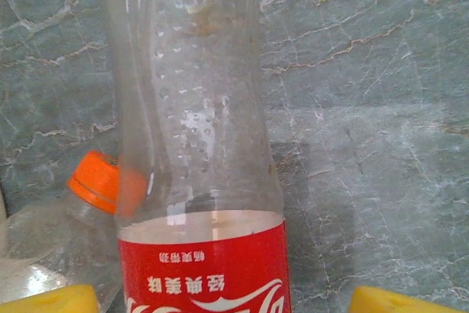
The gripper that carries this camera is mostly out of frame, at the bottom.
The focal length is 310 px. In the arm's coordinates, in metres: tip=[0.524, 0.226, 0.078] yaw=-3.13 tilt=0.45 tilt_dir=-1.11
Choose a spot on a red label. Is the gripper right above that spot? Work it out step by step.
Red label: pixel (207, 304)
Going straight down, the gripper lands at: (223, 299)
Error right in the picture ~ -0.004 m
Error up in the picture ~ 0.001 m
Picture right, in the arm's axes = (cos(yaw), sin(yaw)) = (cos(-3.13), sin(-3.13)) = (-1.000, -0.012)
Picture up, in the arm's axes = (-sin(yaw), cos(yaw)) = (0.012, -1.000)
Move = error right * picture right + error up * picture up = -0.004 * (-1.000, -0.012) + 0.001 * (0.012, -1.000) = (0.004, -0.001) m
New position = tip + move = (0.524, 0.226) + (0.004, -0.001) = (0.528, 0.225) m
Length of the move = sqrt(0.004**2 + (-0.001)**2) = 0.004 m
Lined up (within 0.02 m)? 0.004 < 0.02, so yes
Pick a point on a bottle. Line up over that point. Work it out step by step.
Bottle: pixel (202, 245)
Going straight down, the gripper lands at: (223, 299)
Error right in the picture ~ -0.006 m
Error up in the picture ~ 0.018 m
Picture right, in the arm's axes = (cos(yaw), sin(yaw)) = (cos(-3.13), sin(-3.13)) = (-1.000, -0.012)
Picture up, in the arm's axes = (-sin(yaw), cos(yaw)) = (0.012, -1.000)
Move = error right * picture right + error up * picture up = -0.006 * (-1.000, -0.012) + 0.018 * (0.012, -1.000) = (0.006, -0.018) m
New position = tip + move = (0.524, 0.226) + (0.006, -0.018) = (0.530, 0.208) m
Length of the move = sqrt(0.006**2 + (-0.018)**2) = 0.019 m
Lined up already (within 0.02 m)? 0.019 < 0.02, so yes
